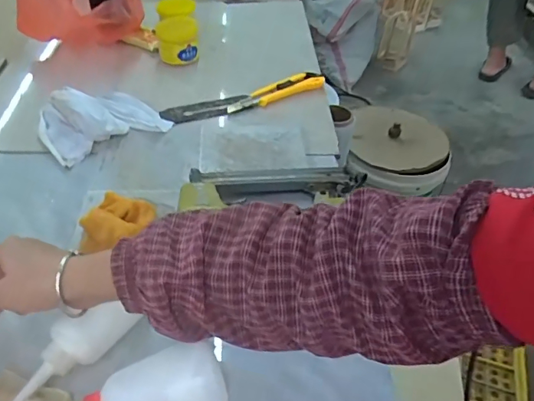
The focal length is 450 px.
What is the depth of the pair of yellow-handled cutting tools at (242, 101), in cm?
75.1
